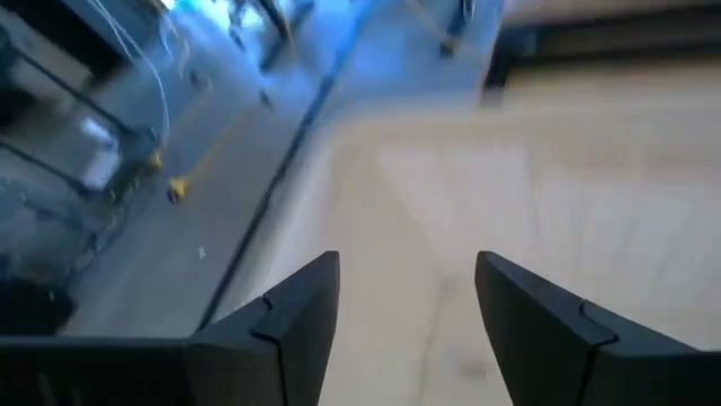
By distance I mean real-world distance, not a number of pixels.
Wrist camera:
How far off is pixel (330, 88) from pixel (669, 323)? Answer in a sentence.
The vector from pixel (669, 323) to pixel (330, 88) has a length of 210.3 centimetres.

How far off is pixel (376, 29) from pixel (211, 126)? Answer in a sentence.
The vector from pixel (211, 126) to pixel (376, 29) has a length of 128.5 centimetres.

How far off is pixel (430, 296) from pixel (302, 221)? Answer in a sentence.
The vector from pixel (302, 221) to pixel (430, 296) has a length of 17.3 centimetres.

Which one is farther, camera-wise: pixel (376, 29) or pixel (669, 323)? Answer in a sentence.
Between pixel (376, 29) and pixel (669, 323), the greater distance from the camera belongs to pixel (376, 29).

